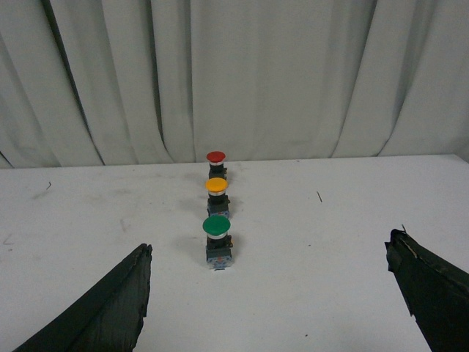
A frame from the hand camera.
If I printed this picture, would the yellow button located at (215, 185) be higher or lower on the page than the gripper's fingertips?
The yellow button located at (215, 185) is higher in the picture.
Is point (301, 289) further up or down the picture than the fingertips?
In the picture, point (301, 289) appears further down.
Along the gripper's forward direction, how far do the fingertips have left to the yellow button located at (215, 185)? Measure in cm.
33.7 cm from the fingertips.
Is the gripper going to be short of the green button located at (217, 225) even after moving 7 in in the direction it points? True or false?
True.
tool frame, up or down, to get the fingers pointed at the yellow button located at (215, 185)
It's down in the gripper's frame.
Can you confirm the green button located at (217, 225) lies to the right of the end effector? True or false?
False.
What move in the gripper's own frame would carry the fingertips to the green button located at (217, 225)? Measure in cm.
Shift 3.3 cm to the left, 18.0 cm down and 23.3 cm forward.
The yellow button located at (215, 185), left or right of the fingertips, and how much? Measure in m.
Just about 0.041 m to the left.
